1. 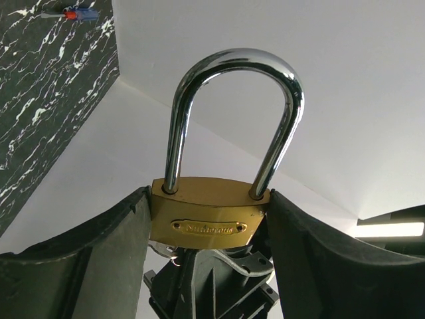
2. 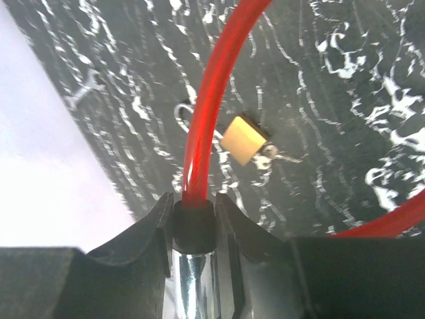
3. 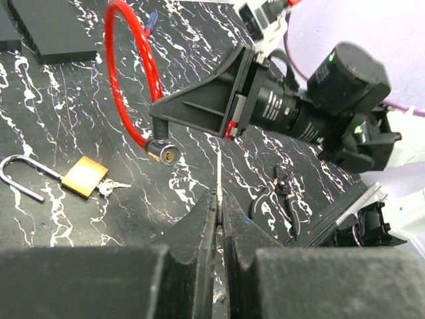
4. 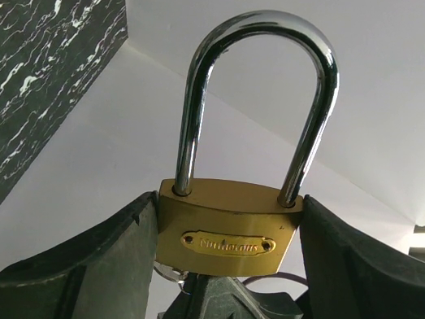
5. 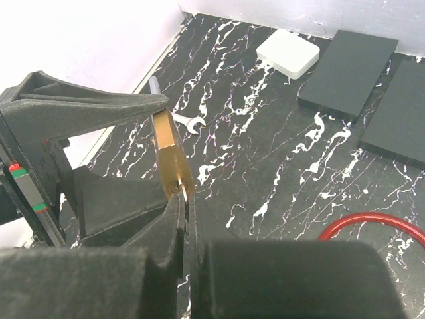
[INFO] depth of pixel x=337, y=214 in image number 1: 99.5 cm
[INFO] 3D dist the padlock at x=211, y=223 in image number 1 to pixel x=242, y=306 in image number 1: 14.8 cm
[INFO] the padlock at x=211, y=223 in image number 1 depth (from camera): 13.5 cm
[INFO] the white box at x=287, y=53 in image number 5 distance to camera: 56.1 cm
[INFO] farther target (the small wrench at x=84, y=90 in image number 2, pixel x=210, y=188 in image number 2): the small wrench at x=84, y=90 in image number 2
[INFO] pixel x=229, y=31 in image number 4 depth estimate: 10.2 cm
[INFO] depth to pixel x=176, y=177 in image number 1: 13.1 cm
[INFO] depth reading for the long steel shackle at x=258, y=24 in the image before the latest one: 9.9 cm
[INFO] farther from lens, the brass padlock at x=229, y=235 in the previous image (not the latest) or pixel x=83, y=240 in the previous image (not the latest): the brass padlock at x=229, y=235 in the previous image (not the latest)
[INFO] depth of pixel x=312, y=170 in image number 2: 32.7 cm
